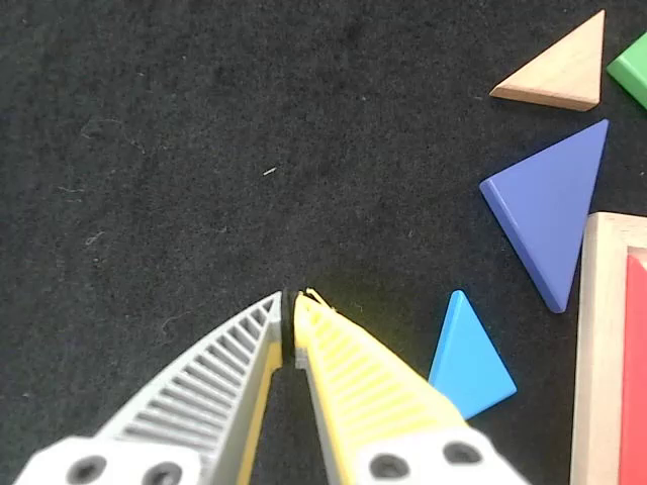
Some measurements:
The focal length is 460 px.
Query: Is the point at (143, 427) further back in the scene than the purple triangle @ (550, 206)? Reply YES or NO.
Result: NO
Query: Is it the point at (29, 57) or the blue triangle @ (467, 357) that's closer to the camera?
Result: the blue triangle @ (467, 357)
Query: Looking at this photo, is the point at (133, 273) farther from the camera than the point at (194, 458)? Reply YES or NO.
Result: YES
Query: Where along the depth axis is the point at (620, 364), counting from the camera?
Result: 0.141 metres
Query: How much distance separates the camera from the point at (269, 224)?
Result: 0.154 metres
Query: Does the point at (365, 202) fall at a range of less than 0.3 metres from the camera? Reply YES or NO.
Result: YES
